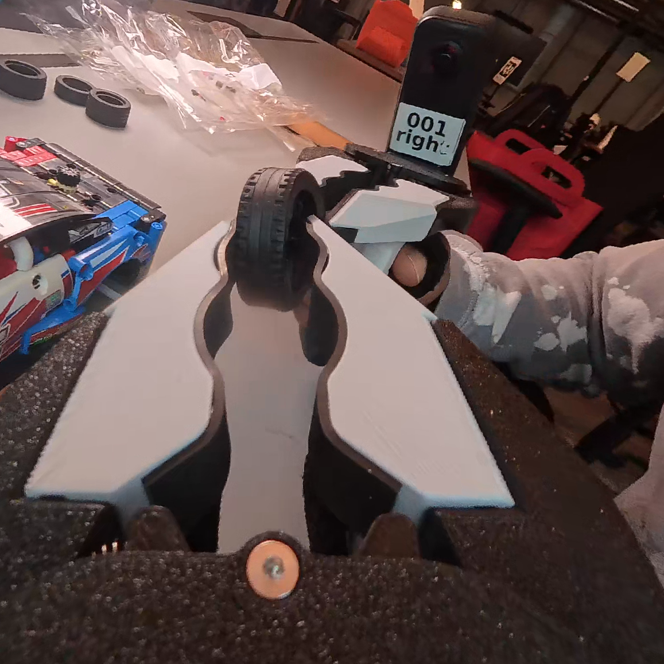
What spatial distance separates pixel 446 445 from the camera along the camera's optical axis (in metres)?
0.08

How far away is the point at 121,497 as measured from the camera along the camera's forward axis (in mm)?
63

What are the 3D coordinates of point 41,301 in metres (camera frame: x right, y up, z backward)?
(-0.140, 0.015, -0.206)

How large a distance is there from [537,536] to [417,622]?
2.2cm

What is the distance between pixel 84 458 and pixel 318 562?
0.119ft

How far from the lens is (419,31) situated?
0.772 feet

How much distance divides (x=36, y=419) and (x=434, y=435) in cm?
6.2

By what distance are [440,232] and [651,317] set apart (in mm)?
193

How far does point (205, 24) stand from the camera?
0.61 m

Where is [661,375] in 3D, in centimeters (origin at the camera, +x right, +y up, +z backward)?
(21.7, -2.4, -35.1)

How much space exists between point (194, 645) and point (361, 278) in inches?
2.99

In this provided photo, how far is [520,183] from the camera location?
1.07 m

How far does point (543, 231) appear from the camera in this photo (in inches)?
46.78

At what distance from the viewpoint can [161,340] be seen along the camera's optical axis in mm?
86

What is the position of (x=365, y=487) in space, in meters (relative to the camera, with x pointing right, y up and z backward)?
(0.004, -0.022, -0.073)

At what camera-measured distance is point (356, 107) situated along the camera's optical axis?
0.95m

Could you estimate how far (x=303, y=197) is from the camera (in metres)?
0.14
